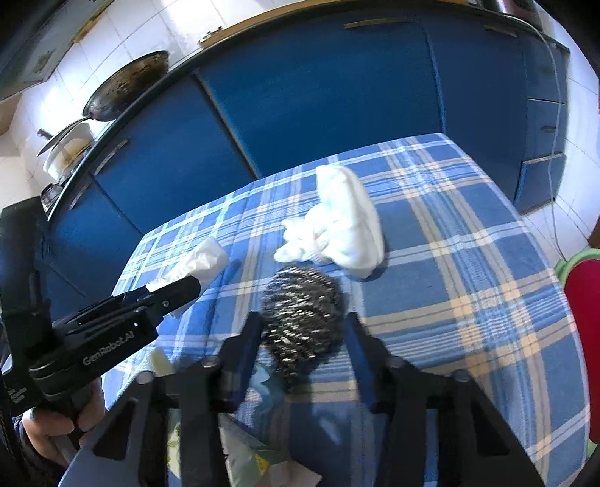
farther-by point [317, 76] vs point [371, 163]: 11.4cm
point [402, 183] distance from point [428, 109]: 37.2cm
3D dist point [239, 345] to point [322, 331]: 4.4cm
